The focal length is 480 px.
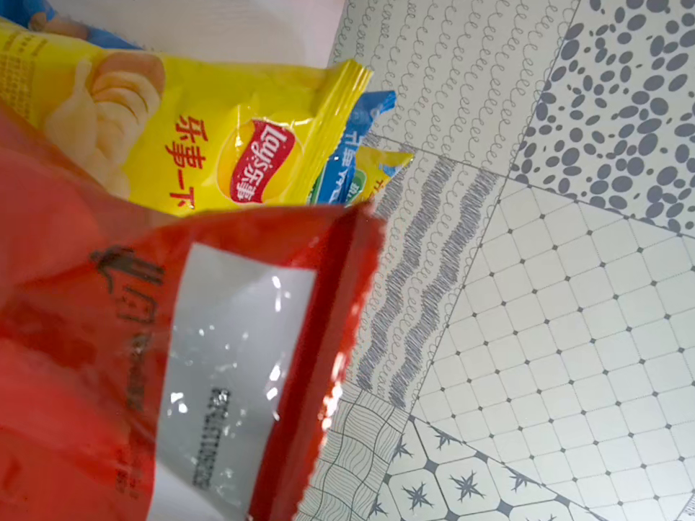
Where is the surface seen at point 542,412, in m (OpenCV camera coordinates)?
(0.259, 0.198, 0.705)

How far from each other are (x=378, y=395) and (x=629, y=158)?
1.463 feet

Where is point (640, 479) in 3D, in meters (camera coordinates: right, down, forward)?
(0.369, 0.267, 0.678)

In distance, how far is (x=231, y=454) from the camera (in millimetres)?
83

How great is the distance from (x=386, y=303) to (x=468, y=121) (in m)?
0.27

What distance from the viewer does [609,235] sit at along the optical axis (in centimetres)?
65.7

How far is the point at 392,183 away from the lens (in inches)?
28.89

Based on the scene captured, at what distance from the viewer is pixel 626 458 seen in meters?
0.68

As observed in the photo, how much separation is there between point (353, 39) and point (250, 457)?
0.72m

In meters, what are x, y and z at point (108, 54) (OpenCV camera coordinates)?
(-0.088, -0.071, 0.171)

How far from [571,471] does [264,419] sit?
737 millimetres

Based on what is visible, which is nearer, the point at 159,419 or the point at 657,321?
the point at 159,419

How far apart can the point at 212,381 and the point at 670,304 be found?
27.29 inches

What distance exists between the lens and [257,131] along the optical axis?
0.596ft

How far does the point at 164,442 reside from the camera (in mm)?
83

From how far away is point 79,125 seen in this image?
168 millimetres

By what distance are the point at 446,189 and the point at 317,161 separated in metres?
0.53

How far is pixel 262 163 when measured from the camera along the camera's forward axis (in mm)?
190

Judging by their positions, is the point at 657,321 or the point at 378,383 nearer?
the point at 657,321

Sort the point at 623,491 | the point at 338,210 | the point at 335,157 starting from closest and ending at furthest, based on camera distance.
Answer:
1. the point at 338,210
2. the point at 335,157
3. the point at 623,491

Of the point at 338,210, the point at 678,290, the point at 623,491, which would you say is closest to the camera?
the point at 338,210

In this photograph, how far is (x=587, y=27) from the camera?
64.1cm

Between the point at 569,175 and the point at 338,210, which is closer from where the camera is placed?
the point at 338,210
